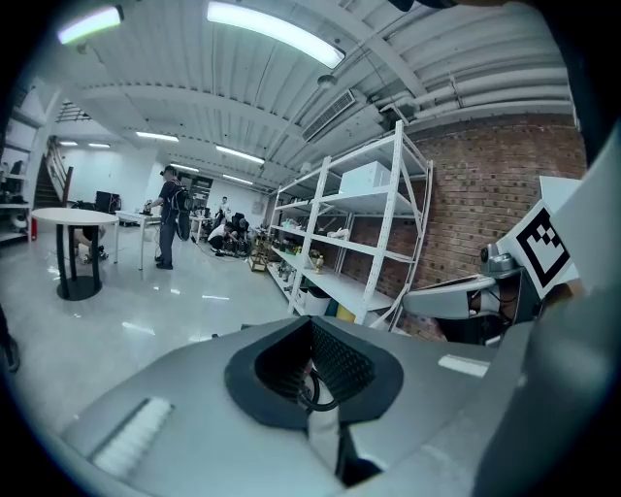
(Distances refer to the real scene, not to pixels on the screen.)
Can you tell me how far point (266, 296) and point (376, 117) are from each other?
2.72 meters

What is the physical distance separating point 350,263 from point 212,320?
1693 millimetres

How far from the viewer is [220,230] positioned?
3498 mm

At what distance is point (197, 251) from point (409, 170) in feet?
13.43

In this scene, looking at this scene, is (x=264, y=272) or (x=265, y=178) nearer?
(x=264, y=272)

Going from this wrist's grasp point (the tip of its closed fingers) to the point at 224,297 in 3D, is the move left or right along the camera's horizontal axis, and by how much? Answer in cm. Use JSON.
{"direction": "left", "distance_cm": 106.2}

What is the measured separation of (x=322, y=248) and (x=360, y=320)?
63.60 inches

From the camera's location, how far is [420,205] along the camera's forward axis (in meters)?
1.20

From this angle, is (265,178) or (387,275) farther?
(265,178)

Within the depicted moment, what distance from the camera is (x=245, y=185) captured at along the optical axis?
201.78 inches

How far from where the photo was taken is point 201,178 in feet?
15.00

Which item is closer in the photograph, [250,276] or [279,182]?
[250,276]

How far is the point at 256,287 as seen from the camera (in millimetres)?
2172

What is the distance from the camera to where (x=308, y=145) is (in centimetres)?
279.1

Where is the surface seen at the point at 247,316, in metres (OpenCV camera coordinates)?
(-0.652, 0.752, 1.401)

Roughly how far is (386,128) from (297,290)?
2310 millimetres

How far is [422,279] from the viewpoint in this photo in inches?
43.14

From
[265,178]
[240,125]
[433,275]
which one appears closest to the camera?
[433,275]

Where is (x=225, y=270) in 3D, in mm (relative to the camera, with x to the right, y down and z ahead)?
(-1548, 447, 2479)

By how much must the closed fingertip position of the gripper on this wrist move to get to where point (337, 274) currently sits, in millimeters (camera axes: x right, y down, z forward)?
(344, 304, 1717)

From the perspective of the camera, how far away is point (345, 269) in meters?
1.93

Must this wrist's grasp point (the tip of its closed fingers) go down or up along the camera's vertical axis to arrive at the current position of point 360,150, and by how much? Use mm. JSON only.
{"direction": "up", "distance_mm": 895}

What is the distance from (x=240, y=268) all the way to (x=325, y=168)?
2.44 metres

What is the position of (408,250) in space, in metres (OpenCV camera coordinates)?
(0.963, 0.046, 1.262)

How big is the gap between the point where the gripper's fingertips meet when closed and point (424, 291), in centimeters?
11.8

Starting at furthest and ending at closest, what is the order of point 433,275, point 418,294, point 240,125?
point 240,125
point 433,275
point 418,294

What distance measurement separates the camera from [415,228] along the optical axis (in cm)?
122.9
